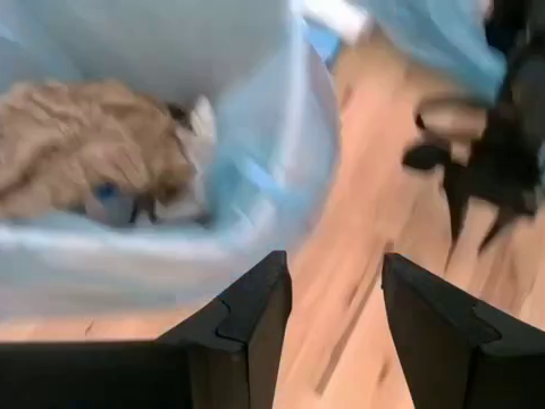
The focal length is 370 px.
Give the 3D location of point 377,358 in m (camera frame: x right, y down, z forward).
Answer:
(0.119, 0.173, 0.402)

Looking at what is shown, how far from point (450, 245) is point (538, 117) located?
0.745 ft

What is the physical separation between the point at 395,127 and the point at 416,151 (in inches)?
5.01

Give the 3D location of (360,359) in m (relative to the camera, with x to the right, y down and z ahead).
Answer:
(0.099, 0.174, 0.402)

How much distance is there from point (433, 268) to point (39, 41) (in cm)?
43.9

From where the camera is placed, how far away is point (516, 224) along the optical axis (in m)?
0.450

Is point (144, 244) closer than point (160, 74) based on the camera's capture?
Yes

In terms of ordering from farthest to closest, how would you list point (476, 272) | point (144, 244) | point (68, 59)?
point (476, 272), point (68, 59), point (144, 244)

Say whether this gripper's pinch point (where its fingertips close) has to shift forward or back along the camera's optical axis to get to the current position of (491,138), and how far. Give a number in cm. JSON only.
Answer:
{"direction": "forward", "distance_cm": 22.1}

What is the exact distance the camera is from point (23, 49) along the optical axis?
263mm

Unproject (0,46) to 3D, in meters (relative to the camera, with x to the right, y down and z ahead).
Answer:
(-0.173, -0.101, 0.251)

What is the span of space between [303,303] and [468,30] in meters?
0.440

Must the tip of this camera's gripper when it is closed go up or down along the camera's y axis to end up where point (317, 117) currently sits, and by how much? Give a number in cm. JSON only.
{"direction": "up", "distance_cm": 6.7}

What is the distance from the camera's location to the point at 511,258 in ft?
1.432

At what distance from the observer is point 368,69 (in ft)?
1.756

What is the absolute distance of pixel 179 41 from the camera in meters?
0.277

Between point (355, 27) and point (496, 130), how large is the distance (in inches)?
12.15

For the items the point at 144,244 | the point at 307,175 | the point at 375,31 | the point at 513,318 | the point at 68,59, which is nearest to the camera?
the point at 513,318

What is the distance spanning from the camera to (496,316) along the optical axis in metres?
0.064

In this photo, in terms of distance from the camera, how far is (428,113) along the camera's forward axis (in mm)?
511

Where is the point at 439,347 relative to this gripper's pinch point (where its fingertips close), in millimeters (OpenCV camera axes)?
(13, 8, -39)

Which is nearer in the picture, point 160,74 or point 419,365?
point 419,365

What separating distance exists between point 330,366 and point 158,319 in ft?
0.652

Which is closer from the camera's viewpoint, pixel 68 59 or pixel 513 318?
pixel 513 318

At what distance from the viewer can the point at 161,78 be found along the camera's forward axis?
1.027 feet

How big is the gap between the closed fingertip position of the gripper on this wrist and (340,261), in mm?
341

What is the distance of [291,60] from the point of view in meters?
0.190
